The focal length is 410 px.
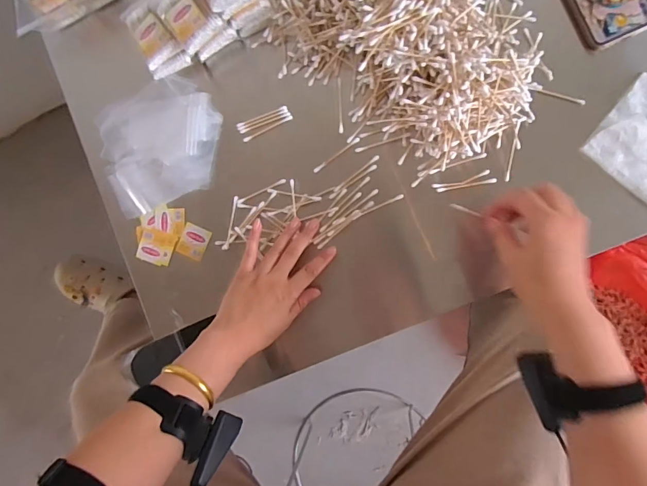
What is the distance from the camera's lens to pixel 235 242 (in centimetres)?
54.6

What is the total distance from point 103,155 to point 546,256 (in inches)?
22.17

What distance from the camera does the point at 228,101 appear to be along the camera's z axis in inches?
21.84

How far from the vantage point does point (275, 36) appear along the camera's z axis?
539mm

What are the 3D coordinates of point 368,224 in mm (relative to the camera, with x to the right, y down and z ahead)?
(96, -41, 892)

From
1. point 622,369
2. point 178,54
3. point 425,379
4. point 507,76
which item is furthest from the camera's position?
point 425,379

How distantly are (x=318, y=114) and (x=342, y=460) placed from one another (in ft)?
2.574

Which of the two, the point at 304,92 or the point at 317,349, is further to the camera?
the point at 317,349

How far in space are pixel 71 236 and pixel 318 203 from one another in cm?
117.5

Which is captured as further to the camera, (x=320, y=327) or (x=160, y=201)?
(x=320, y=327)

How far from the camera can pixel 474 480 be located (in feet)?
1.390

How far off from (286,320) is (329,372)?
0.530m

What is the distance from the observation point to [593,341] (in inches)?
13.17

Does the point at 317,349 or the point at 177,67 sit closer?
the point at 177,67

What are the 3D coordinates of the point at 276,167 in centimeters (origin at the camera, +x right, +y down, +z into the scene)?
(-6.2, -9.9, 54.5)

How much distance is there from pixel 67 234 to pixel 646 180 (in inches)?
59.47

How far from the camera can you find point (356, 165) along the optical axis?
0.529 meters

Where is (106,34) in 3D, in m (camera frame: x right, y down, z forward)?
(-0.317, -0.305, 0.605)

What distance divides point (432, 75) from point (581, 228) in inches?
9.00

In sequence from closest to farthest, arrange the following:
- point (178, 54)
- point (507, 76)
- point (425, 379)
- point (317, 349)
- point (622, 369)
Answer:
point (622, 369) < point (507, 76) < point (178, 54) < point (317, 349) < point (425, 379)

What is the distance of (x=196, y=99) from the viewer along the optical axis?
0.556m

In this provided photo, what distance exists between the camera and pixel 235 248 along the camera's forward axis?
54.6cm

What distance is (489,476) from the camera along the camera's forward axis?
41.6 cm
